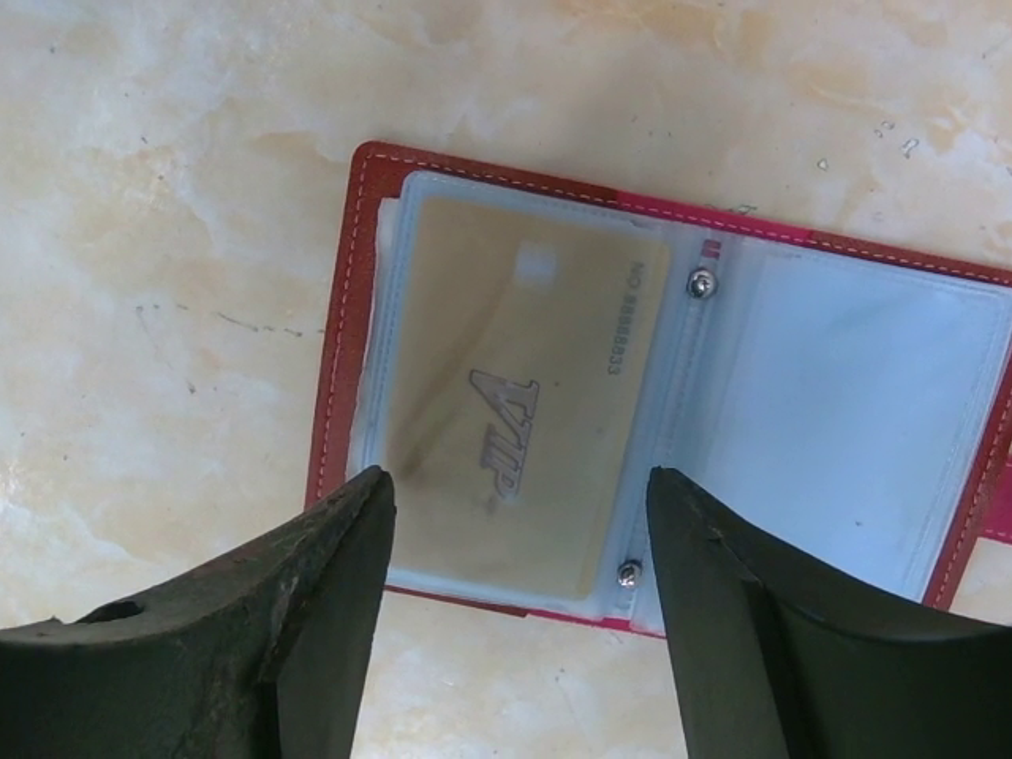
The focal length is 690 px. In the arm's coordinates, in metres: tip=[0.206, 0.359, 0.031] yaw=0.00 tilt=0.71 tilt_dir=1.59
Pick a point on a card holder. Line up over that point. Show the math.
Card holder: pixel (851, 411)
Going straight down, the gripper lands at: (525, 460)
Gap right in the picture ~ 0.076 m
Gap up in the picture ~ 0.013 m
Picture right, in the arm's axes = (cos(yaw), sin(yaw)) = (cos(0.00), sin(0.00)) = (1.000, 0.000)
Picture up, in the arm's axes = (-sin(yaw), cos(yaw)) = (0.000, 1.000)
Move = gap right * picture right + gap up * picture up = 0.076 * (1.000, 0.000) + 0.013 * (0.000, 1.000) = (0.076, 0.013) m
Target = tip + move = (0.206, 0.359) + (0.076, 0.013) = (0.282, 0.372) m
Distance to move = sqrt(0.076**2 + 0.013**2) = 0.077 m
Lined up before moving (within 0.02 m)? 0.077 >= 0.02, so no
